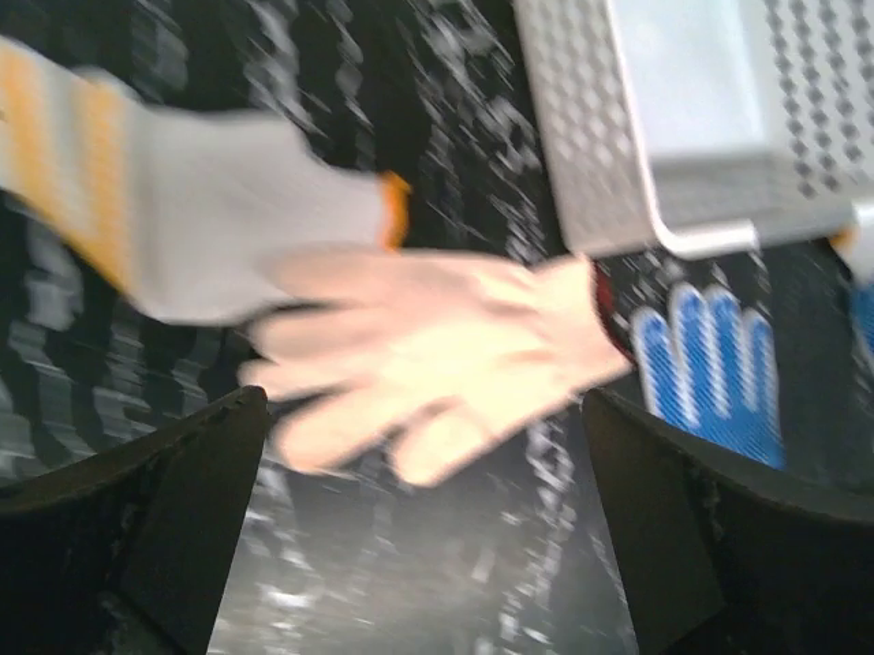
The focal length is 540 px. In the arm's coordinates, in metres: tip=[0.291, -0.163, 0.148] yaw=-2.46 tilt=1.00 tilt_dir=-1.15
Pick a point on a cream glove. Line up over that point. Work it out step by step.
Cream glove: pixel (454, 348)
Where the gripper would land: (330, 387)
Offset right in the picture ≈ 0.063 m
Offset up in the picture ≈ 0.021 m
Picture right, in the arm's axes = (cos(yaw), sin(yaw)) = (cos(-2.46), sin(-2.46)) = (-0.777, -0.630)
Picture up, in the arm's axes = (-sin(yaw), cos(yaw)) = (0.630, -0.777)
Move = offset right × picture right + offset up × picture up = 0.063 × (-0.777, -0.630) + 0.021 × (0.630, -0.777) = (-0.036, -0.056) m
New position = tip + move = (0.291, -0.163) + (-0.036, -0.056) = (0.255, -0.219) m
Length of the move = √((-0.036)² + (-0.056)²) = 0.067 m
Lined up before the move (within 0.02 m)? 0.067 ≥ 0.02, so no
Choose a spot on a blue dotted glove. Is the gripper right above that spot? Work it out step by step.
Blue dotted glove: pixel (708, 367)
Where the gripper would land: (330, 387)
Offset right in the picture ≈ 0.255 m
Offset up in the picture ≈ 0.012 m
Picture right, in the arm's axes = (cos(yaw), sin(yaw)) = (cos(-2.46), sin(-2.46)) = (-0.777, -0.630)
Picture up, in the arm's axes = (-sin(yaw), cos(yaw)) = (0.630, -0.777)
Move = offset right × picture right + offset up × picture up = 0.255 × (-0.777, -0.630) + 0.012 × (0.630, -0.777) = (-0.191, -0.170) m
New position = tip + move = (0.291, -0.163) + (-0.191, -0.170) = (0.100, -0.333) m
Length of the move = √((-0.191)² + (-0.170)²) = 0.256 m
Lined up (within 0.02 m)? 0.256 ≥ 0.02, so no
